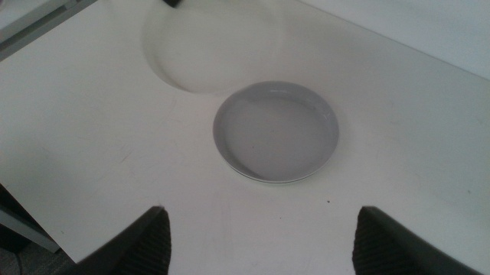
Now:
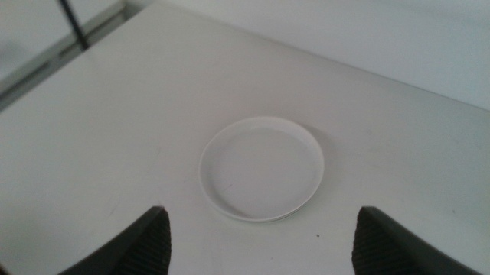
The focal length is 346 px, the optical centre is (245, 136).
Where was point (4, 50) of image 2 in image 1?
out of view
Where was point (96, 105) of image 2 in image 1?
[112, 52]
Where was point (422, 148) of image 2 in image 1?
[442, 126]
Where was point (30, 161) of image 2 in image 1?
[43, 102]
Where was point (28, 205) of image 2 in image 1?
[40, 146]
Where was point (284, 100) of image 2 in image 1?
[305, 65]
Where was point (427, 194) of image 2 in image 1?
[442, 172]
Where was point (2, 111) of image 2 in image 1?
[17, 50]
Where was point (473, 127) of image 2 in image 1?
out of view
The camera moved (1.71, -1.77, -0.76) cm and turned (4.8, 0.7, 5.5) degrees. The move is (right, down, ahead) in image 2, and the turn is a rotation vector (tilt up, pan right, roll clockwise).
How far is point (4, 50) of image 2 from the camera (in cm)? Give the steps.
Match in image 1: out of view, so can't triangulate
Depth by eye ≈ 78.0 cm
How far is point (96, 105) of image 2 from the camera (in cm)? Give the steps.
Match in image 1: (112, 52)
Lens distortion: small
Corrected for the turn = (112, 52) rotated by (-4.8, -0.7, -5.5) degrees = (103, 95)
Disparity in y = 95 - 105 = -10 px
Pixels from centre = 95 - 136 = -41 px
Depth = (focal length × move down - pixels from centre × move ahead) / disparity = (346 × (-1.77) - (-41) × (-0.76)) / (-10) = (-612.42 - 31.16) / (-10) = -643.58 / (-10) = 64.4 cm
